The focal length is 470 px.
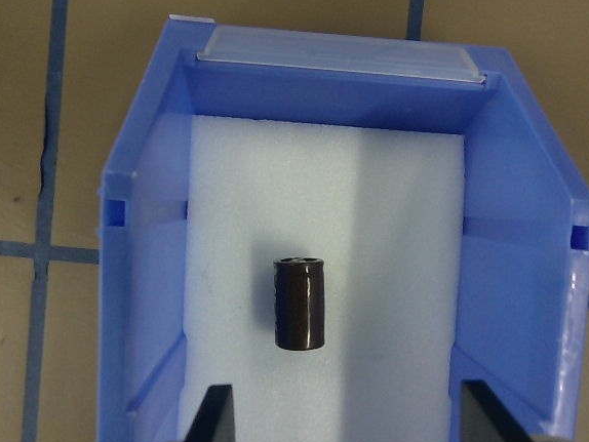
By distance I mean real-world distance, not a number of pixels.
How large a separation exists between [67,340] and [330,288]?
18.1cm

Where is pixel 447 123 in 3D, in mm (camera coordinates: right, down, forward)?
(96, -61, 292)

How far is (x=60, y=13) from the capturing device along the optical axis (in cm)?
31.4

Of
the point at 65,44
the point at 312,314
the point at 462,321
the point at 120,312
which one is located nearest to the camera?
the point at 120,312

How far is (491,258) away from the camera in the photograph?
0.265 m

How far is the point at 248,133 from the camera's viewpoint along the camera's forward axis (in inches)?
11.67

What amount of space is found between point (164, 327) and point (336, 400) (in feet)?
0.405

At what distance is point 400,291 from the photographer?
302 mm

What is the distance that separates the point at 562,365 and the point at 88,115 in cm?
30.8

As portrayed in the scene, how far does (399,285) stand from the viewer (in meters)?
0.302

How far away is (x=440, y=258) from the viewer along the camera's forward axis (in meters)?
0.302

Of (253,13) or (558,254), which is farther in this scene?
(253,13)

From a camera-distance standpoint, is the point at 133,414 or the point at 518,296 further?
the point at 518,296

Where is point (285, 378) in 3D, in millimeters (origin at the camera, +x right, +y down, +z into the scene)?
(-5, 101, 302)

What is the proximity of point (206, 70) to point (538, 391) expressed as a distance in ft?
0.748

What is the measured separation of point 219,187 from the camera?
0.297m

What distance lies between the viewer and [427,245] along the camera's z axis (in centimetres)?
30.2

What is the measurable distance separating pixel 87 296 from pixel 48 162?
0.304 feet

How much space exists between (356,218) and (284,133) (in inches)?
2.76

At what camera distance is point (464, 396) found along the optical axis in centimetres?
14.3

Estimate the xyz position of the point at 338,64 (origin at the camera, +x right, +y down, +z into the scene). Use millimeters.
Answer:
(24, -85, 256)

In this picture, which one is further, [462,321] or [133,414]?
[462,321]

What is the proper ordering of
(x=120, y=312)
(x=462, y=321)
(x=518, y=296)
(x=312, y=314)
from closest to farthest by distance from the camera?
1. (x=120, y=312)
2. (x=518, y=296)
3. (x=312, y=314)
4. (x=462, y=321)
